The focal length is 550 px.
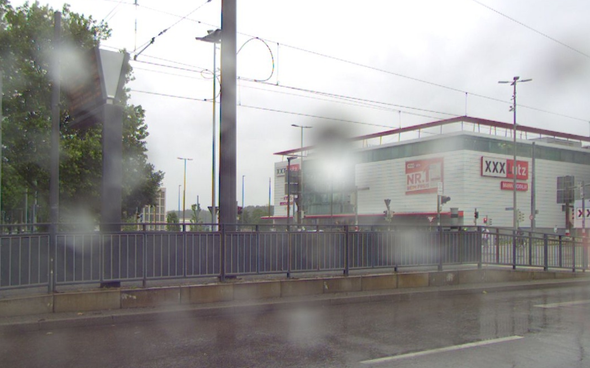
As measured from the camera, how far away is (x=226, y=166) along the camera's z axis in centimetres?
969

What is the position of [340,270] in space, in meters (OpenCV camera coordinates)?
(0.86, 1.61, 10.81)

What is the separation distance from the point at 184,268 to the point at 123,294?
115 cm

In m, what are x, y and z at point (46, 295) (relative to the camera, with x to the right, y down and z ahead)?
(-3.41, 1.47, 7.11)

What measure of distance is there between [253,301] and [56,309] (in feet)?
10.1

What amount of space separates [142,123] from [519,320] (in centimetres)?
3133

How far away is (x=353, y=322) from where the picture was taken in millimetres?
10669

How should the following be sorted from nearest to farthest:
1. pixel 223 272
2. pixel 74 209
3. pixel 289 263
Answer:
1. pixel 223 272
2. pixel 289 263
3. pixel 74 209

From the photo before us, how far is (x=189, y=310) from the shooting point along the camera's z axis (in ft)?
26.2

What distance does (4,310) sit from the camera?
22.1 feet

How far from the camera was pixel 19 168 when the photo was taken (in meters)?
35.5

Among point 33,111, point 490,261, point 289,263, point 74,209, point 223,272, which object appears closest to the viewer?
point 223,272

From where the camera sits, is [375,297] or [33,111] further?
[33,111]

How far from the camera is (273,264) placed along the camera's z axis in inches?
388

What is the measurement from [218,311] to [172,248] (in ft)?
4.13

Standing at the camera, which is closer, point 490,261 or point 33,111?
point 490,261

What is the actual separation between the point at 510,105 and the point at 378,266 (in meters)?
45.1

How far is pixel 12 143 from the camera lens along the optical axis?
115 ft

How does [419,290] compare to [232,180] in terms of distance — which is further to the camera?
[419,290]

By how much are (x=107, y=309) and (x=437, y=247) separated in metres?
7.90

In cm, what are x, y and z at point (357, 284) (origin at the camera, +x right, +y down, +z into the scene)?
(119, 189, 1097)

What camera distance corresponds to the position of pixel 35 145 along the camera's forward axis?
3503 cm

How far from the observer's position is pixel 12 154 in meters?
35.2
